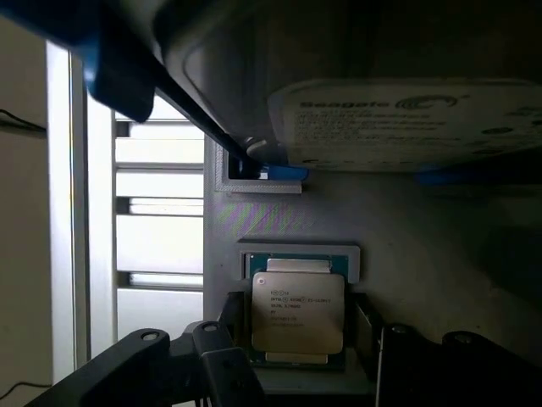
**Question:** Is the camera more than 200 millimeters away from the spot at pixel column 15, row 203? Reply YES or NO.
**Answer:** YES.

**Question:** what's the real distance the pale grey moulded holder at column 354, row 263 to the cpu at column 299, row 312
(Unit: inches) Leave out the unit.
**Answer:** 1.3

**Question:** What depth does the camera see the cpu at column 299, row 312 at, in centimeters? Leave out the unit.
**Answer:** 14.6

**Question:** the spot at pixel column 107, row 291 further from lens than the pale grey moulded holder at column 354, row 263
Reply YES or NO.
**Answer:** YES.

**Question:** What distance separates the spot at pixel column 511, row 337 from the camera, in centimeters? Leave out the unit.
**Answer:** 15.6

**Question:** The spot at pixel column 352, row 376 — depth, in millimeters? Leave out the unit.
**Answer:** 151

